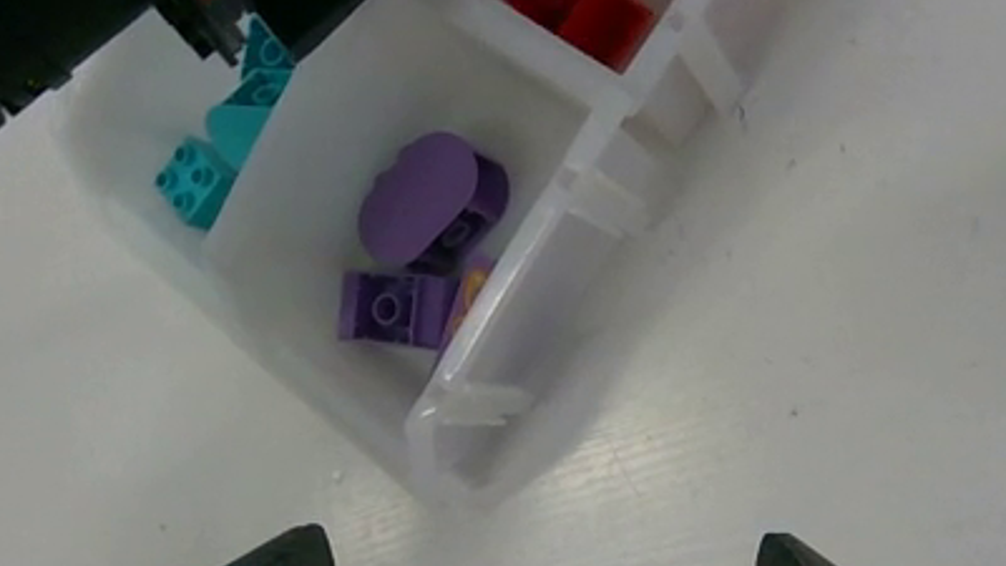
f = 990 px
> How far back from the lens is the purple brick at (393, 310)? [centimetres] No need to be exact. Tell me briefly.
Looking through the camera, the purple brick at (393, 310) is about 44 centimetres away.
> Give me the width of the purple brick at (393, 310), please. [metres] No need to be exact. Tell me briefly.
Edge to edge, the purple brick at (393, 310) spans 0.03 metres.
